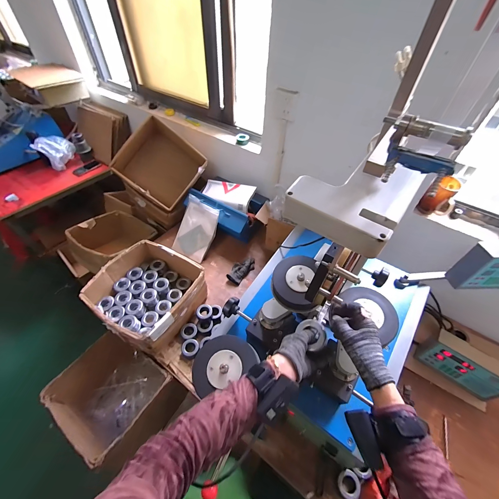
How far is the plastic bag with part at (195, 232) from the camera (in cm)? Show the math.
Opposite edges: (205, 204), (187, 257)
Real size: about 27.0 cm
Size in pixels = sqrt((205 - 187)^2 + (257 - 204)^2) = 56 px
Focal length: about 240 px
Distance from the camera = focal length * real size / size in pixels = 240 * 27.0 / 56 = 115.7 cm
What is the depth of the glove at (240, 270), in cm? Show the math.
Opposite edges: (253, 258), (230, 282)
Real size: about 15.2 cm
Size in pixels = sqrt((253 - 230)^2 + (282 - 258)^2) = 33 px
Distance from the camera = focal length * real size / size in pixels = 240 * 15.2 / 33 = 110.5 cm
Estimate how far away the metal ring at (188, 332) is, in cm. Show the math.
Opposite edges: (180, 331), (197, 331)
Real size: about 6.3 cm
Size in pixels = 197 - 180 = 17 px
Distance from the camera = focal length * real size / size in pixels = 240 * 6.3 / 17 = 88.9 cm
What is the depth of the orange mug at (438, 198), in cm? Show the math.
Opposite edges: (452, 176), (426, 215)
Real size: about 15.6 cm
Size in pixels = sqrt((452 - 426)^2 + (215 - 176)^2) = 47 px
Distance from the camera = focal length * real size / size in pixels = 240 * 15.6 / 47 = 79.7 cm
